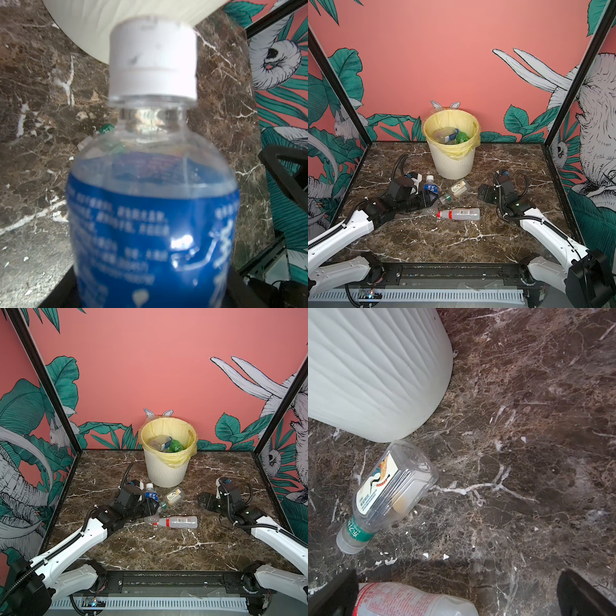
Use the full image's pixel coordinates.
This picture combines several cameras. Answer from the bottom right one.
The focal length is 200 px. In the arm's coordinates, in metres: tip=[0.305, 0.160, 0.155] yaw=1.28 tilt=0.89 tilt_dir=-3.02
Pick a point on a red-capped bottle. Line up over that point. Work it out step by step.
Red-capped bottle: at (417, 612)
Where the gripper would land: (511, 557)
Error right in the image ≈ -0.080 m
Error up in the image ≈ -0.044 m
Image right, in the arm's axes = (cos(yaw), sin(yaw)) = (cos(1.28), sin(1.28)) = (0.287, 0.958)
Image up, in the arm's axes = (-sin(yaw), cos(yaw)) = (-0.958, 0.287)
Move = error right × image right + error up × image up = -0.080 × (0.287, 0.958) + (-0.044) × (-0.958, 0.287) = (0.019, -0.089) m
New position = tip + move = (0.305, 0.160) + (0.019, -0.089) = (0.324, 0.071) m
Length of the move = √(0.019² + (-0.089)²) = 0.091 m
Lined up already (within 0.02 m)? 0.091 ≥ 0.02, so no
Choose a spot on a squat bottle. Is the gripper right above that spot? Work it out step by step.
Squat bottle: at (389, 492)
Where the gripper would land: (511, 557)
Error right in the image ≈ -0.115 m
Error up in the image ≈ 0.064 m
Image right, in the arm's axes = (cos(yaw), sin(yaw)) = (cos(1.28), sin(1.28)) = (0.287, 0.958)
Image up, in the arm's axes = (-sin(yaw), cos(yaw)) = (-0.958, 0.287)
Move = error right × image right + error up × image up = -0.115 × (0.287, 0.958) + 0.064 × (-0.958, 0.287) = (-0.094, -0.092) m
New position = tip + move = (0.305, 0.160) + (-0.094, -0.092) = (0.211, 0.068) m
Length of the move = √((-0.094)² + (-0.092)²) = 0.132 m
Lined up (within 0.02 m)? 0.132 ≥ 0.02, so no
